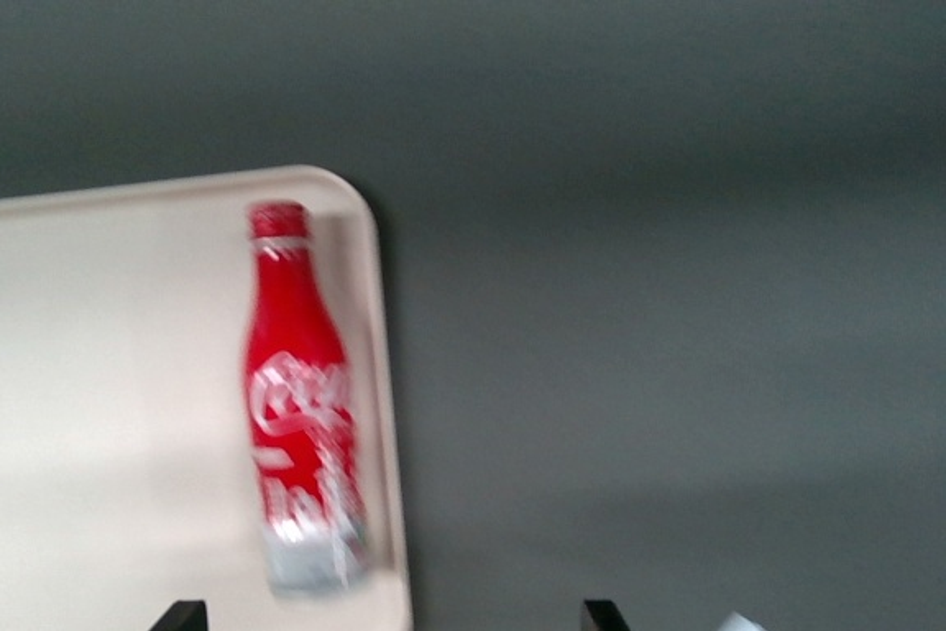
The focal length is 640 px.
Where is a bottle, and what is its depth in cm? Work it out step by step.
Location: (298, 373)
Edges: (279, 203), (318, 592)
Size in pixels = √((318 - 279)² + (592 - 203)²) = 391 px
True size ≈ 18.9 cm
Distance from the camera = focal length × true size / size in pixels = 640 × 18.9 / 391 = 30.9 cm
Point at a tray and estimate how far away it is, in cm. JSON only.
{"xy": [76, 483], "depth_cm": 35.2}
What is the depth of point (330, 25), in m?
0.320
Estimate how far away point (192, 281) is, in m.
0.337
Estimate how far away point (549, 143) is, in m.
0.317
